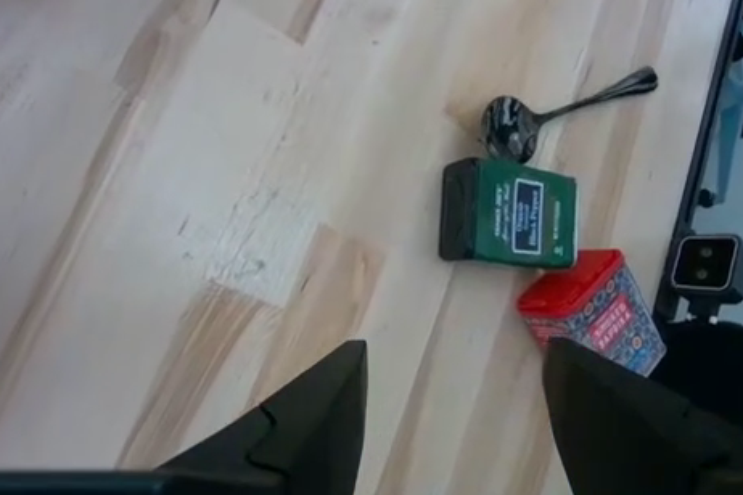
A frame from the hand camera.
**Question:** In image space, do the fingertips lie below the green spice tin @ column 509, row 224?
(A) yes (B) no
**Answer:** (A)

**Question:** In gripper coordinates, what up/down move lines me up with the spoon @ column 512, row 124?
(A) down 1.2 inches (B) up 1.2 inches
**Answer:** (B)

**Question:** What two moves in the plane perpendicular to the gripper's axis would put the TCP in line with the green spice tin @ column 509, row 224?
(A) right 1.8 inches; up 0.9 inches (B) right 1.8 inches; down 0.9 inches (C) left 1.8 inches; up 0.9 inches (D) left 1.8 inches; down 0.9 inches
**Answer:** (B)

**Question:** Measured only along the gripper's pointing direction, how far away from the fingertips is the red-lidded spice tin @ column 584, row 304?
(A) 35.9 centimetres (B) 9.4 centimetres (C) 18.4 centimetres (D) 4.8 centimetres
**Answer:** (C)

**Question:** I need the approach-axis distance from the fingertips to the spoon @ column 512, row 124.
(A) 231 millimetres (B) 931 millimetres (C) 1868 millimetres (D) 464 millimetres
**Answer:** (A)

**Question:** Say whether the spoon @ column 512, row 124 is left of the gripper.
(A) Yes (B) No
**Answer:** (B)

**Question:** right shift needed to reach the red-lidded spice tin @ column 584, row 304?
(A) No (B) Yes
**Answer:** (B)

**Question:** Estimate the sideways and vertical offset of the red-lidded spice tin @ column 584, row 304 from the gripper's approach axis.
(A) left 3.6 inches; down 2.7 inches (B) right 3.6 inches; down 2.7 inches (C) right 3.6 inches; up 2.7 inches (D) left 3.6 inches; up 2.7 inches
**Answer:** (B)

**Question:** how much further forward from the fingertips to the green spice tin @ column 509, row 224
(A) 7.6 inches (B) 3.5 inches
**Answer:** (A)

